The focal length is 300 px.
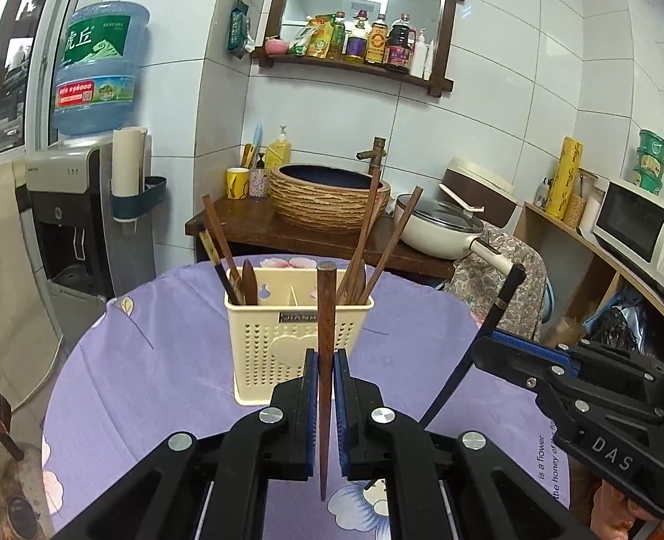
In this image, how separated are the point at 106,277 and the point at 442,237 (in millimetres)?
925

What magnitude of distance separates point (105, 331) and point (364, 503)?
1.392ft

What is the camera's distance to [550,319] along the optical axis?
1041 millimetres

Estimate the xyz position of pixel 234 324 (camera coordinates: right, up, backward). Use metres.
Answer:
(-0.088, -0.049, -0.255)

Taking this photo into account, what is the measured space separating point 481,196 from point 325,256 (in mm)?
586

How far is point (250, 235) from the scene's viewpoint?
0.78 meters

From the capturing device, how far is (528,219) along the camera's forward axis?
3.781 feet

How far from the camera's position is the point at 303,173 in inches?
39.88

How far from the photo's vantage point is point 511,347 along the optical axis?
4.85 inches

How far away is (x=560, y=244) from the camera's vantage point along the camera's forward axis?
3.498 ft

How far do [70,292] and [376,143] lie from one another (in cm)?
114.4

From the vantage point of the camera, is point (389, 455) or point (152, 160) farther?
point (152, 160)

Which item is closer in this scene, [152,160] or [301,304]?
[301,304]

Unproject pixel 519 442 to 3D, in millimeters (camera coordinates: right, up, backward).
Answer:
(265, -237, -300)

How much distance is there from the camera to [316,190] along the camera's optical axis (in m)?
0.75

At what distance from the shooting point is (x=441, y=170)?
3.667ft

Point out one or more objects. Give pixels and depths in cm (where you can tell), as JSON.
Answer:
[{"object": "white pan", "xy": [439, 231], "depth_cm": 74.7}, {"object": "microwave", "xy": [636, 226]}, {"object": "brown wooden chopstick", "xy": [325, 317], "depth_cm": 10.8}, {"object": "cream perforated utensil holder", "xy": [298, 339], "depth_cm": 28.1}, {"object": "purple flowered tablecloth", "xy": [170, 370], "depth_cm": 33.2}, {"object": "woven basin", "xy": [329, 197], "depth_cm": 75.6}]

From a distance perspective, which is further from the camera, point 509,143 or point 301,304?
point 509,143
